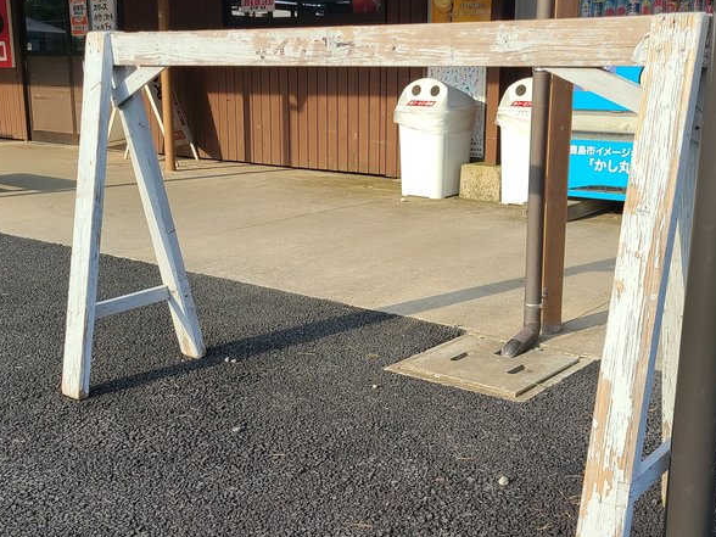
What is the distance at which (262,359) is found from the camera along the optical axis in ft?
12.0

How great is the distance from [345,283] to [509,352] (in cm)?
140

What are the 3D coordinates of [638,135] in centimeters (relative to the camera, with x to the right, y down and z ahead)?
(63, -30, 197)

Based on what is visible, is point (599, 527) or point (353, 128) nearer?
point (599, 527)

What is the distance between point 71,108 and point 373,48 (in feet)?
30.5

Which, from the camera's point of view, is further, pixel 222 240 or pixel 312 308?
pixel 222 240

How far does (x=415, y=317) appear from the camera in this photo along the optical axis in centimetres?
418

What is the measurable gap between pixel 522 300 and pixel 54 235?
3.35 m

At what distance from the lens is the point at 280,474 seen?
2.67 metres

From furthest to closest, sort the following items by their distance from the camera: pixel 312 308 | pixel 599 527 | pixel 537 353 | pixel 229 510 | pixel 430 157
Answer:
pixel 430 157 → pixel 312 308 → pixel 537 353 → pixel 229 510 → pixel 599 527

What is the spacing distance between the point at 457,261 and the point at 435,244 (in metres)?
0.46

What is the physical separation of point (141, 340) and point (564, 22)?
2.48 metres

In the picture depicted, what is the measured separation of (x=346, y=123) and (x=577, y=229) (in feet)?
9.82

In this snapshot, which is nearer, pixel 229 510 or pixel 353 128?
pixel 229 510

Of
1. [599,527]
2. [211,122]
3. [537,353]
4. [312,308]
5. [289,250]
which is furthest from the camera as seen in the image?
[211,122]

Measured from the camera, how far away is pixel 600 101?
20.3 ft

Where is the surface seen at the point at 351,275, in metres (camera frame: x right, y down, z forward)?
(-0.04, 0.04, 4.94)

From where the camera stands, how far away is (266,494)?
2.56 meters

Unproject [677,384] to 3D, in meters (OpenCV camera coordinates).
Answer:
(0.73, 0.26, 2.02)

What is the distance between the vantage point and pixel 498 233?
5.90 m

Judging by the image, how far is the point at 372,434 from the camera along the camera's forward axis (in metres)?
2.94

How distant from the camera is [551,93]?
358 cm

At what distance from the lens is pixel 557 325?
393 cm
